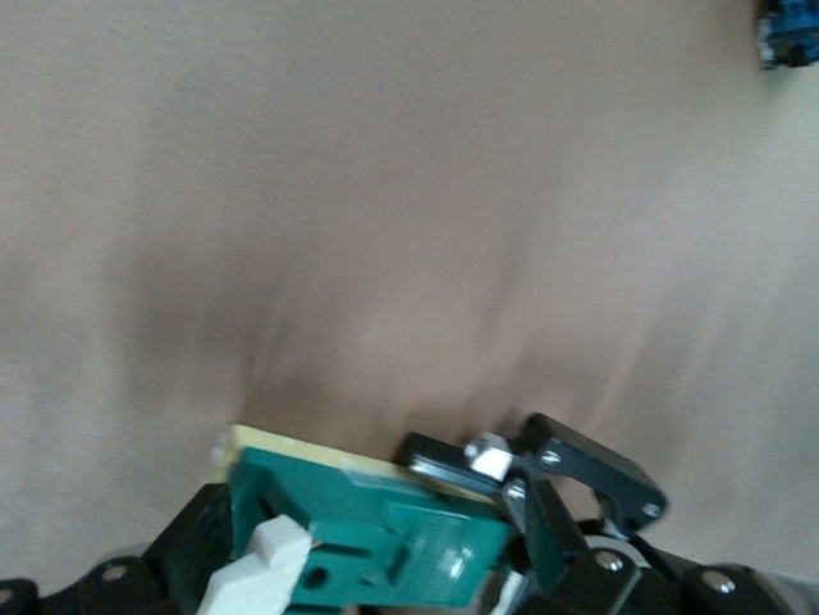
fingertip offset to the switch (centimeters) = right by 1.1, down by 3.1, forward by 1.7
three-part TCP move to the toggle (centimeters) = left by 2.9, down by 0.1, back by 4.0
